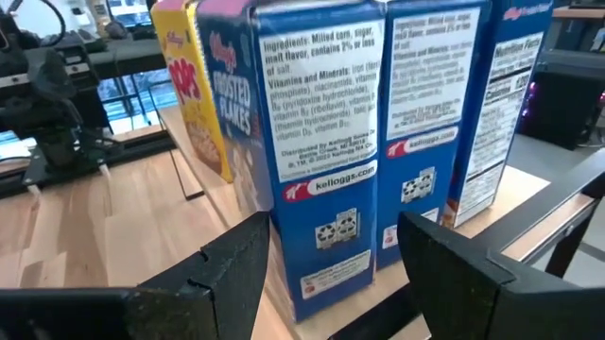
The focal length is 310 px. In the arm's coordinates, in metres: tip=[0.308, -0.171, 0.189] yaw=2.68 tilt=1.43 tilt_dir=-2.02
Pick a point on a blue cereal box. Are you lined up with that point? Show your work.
Blue cereal box: pixel (431, 26)
Where the gripper would land if lowered vertically: (338, 222)
Gap right in the image ≈ 0.033 m
Gap up in the image ≈ 0.023 m
Image right, in the arm's axes = (cos(yaw), sin(yaw)) = (cos(2.68), sin(2.68)) = (-0.895, 0.445)
Image up, in the arm's axes = (-sin(yaw), cos(yaw)) = (-0.445, -0.895)
Move = gap right × image right + gap up × image up = 0.033 × (-0.895, 0.445) + 0.023 × (-0.445, -0.895) = (-0.040, -0.006) m
New position = tip + move = (0.308, -0.171) + (-0.040, -0.006) = (0.268, -0.177) m
Distance to move = √((-0.040)² + (-0.006)²) = 0.040 m
Lined up (within 0.02 m)? 0.040 ≥ 0.02, so no
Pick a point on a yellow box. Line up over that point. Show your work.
Yellow box: pixel (181, 15)
Where the gripper would land if lowered vertically: (338, 222)
Gap right in the image ≈ -0.082 m
Gap up in the image ≈ 0.114 m
Image right, in the arm's axes = (cos(yaw), sin(yaw)) = (cos(2.68), sin(2.68)) = (-0.895, 0.445)
Image up, in the arm's axes = (-sin(yaw), cos(yaw)) = (-0.445, -0.895)
Move = gap right × image right + gap up × image up = -0.082 × (-0.895, 0.445) + 0.114 × (-0.445, -0.895) = (0.023, -0.139) m
New position = tip + move = (0.308, -0.171) + (0.023, -0.139) = (0.331, -0.310) m
Distance to move = √(0.023² + (-0.139)²) = 0.141 m
Lined up to begin with (within 0.02 m)? 0.141 ≥ 0.02, so no
